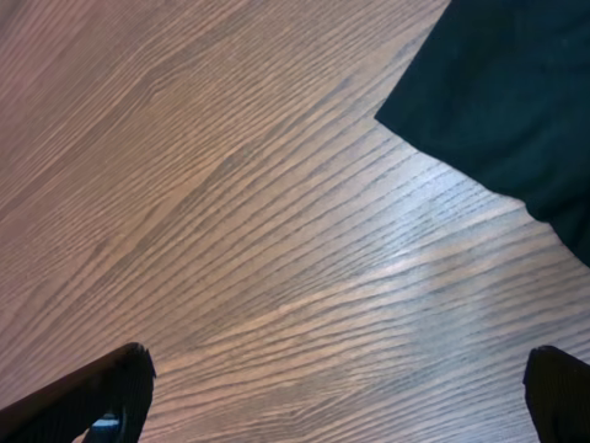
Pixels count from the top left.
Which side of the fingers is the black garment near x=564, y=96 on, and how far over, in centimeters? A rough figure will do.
right by 12

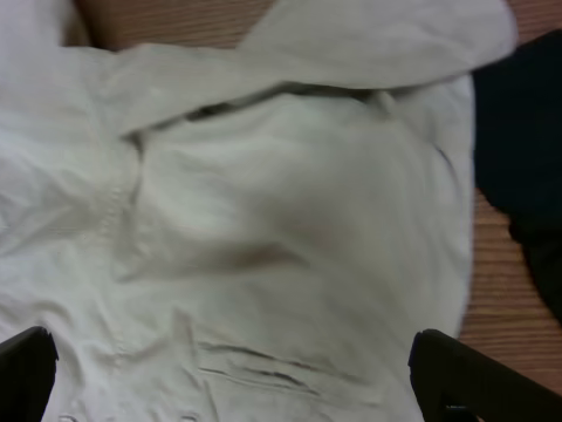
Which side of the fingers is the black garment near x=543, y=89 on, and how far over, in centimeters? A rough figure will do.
right by 20

